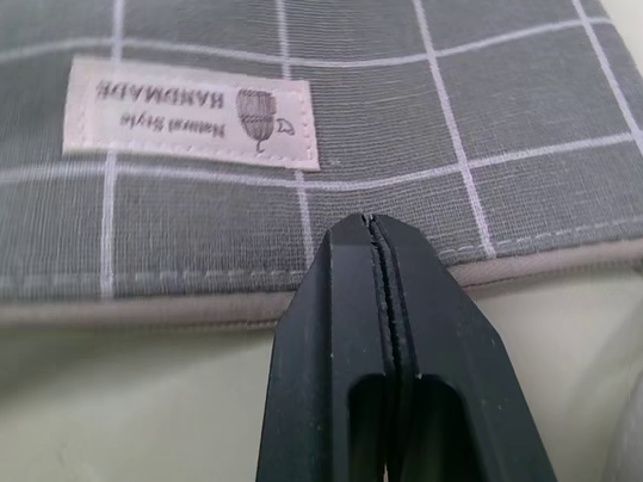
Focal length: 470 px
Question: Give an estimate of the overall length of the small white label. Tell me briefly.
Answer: Roughly 5.3 cm at its longest.

